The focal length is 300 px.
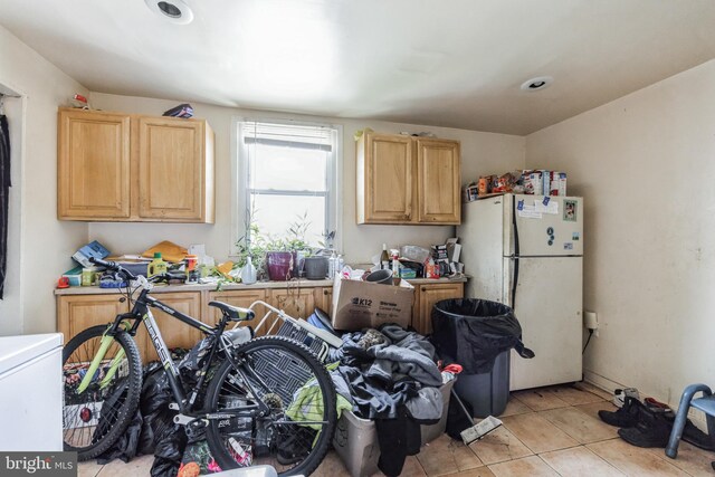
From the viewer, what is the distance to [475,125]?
321 centimetres

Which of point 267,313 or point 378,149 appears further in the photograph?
point 378,149

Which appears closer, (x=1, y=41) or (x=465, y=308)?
(x=1, y=41)

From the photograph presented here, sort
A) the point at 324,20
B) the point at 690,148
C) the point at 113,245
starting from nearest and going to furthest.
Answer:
the point at 324,20, the point at 690,148, the point at 113,245

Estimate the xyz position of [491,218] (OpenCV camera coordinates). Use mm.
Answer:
(1178, -177, 2643)

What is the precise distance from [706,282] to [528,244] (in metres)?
1.07

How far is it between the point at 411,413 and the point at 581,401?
1823mm

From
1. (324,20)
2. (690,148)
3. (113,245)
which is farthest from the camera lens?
(113,245)

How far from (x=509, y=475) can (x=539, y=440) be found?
1.49ft

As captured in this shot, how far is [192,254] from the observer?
8.70 ft

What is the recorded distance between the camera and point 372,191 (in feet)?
9.05

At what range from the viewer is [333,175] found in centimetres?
301

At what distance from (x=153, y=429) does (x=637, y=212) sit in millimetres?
3767

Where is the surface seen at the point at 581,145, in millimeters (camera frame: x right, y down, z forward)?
(2125, -880, 2842)

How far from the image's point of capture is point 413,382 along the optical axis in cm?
169

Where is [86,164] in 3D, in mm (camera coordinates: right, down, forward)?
(-2015, -548, 2229)

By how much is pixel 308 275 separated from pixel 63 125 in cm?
209

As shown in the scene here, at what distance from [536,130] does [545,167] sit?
0.44 metres

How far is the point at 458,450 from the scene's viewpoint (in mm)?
1850

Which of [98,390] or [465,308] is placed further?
[465,308]

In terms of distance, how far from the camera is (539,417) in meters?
2.21

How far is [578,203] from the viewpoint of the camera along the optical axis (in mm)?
2609

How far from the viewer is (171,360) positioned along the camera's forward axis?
1.77 m
